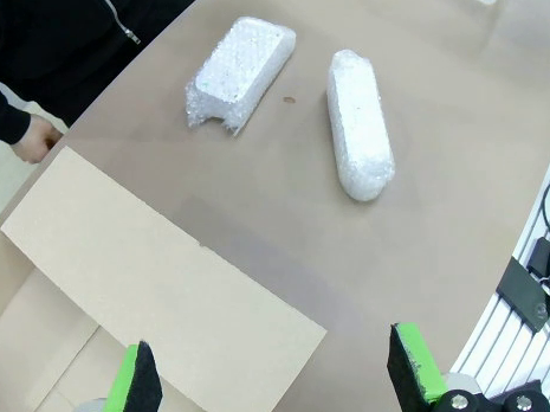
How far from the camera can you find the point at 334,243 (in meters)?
0.50

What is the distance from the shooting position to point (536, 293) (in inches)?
23.42

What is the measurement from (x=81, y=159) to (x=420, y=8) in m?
0.56

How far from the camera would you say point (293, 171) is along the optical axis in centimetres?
53.2

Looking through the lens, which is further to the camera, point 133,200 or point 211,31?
point 211,31

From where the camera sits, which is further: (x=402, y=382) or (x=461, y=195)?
(x=461, y=195)

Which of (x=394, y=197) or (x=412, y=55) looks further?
(x=412, y=55)

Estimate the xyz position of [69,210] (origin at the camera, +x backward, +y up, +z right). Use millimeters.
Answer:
(-408, -3, -213)

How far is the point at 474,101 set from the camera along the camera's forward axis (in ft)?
1.84

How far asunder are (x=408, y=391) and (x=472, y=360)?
570mm

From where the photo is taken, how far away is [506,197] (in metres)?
0.51

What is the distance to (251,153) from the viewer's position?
54.2 cm

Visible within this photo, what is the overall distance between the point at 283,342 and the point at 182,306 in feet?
0.32

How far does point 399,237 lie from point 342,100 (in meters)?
0.17

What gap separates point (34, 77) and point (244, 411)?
590mm

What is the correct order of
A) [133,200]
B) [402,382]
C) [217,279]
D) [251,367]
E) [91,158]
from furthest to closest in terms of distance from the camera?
[91,158] > [133,200] > [217,279] > [251,367] > [402,382]

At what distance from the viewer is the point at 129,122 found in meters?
0.56

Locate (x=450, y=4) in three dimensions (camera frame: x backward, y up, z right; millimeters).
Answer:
(-629, 342, 300)

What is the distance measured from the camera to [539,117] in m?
0.55

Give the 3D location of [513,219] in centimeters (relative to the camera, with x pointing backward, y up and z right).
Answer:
(-50.2, -1.5, 31.5)

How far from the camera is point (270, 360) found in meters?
0.36

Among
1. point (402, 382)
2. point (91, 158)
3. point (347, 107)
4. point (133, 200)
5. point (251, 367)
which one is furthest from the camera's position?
point (91, 158)

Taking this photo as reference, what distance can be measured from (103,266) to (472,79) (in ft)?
1.83
